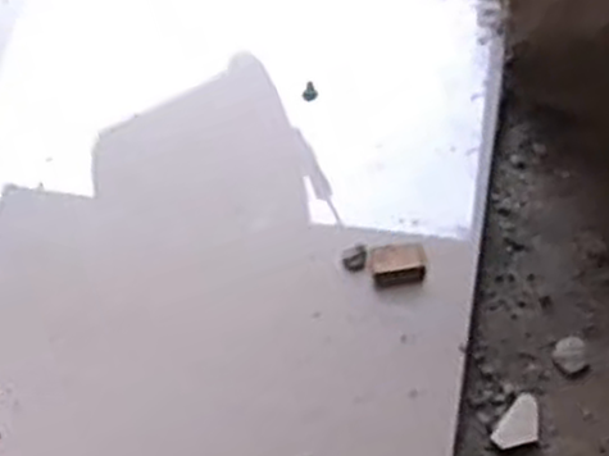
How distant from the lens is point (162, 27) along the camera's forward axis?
80.3 cm

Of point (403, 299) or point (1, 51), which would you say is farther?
point (1, 51)

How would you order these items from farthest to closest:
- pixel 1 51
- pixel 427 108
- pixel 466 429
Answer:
pixel 1 51
pixel 427 108
pixel 466 429

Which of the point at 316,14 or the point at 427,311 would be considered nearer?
the point at 427,311

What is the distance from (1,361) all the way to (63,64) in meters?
0.249

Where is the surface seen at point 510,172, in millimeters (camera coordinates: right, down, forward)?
(155, -42, 738)

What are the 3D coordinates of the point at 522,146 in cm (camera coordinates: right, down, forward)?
(16.5, -6.2, 74.6)

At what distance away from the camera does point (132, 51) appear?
795 millimetres

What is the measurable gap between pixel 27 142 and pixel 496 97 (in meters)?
0.356

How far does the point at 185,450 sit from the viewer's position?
2.120 feet

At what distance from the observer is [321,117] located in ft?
2.437

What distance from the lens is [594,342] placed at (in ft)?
2.242

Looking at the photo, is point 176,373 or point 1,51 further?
point 1,51

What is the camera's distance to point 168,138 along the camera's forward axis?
2.480 feet

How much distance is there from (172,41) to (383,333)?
0.297 metres

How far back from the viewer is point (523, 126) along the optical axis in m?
0.752

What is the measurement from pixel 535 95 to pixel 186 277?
29.6 cm

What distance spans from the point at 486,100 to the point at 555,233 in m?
0.111

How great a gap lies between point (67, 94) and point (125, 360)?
23.1cm

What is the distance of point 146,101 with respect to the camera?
0.770 m

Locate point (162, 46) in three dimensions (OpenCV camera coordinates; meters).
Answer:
(-0.112, -0.144, 0.793)

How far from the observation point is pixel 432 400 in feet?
2.119

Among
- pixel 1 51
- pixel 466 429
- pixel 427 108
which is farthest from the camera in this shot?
pixel 1 51
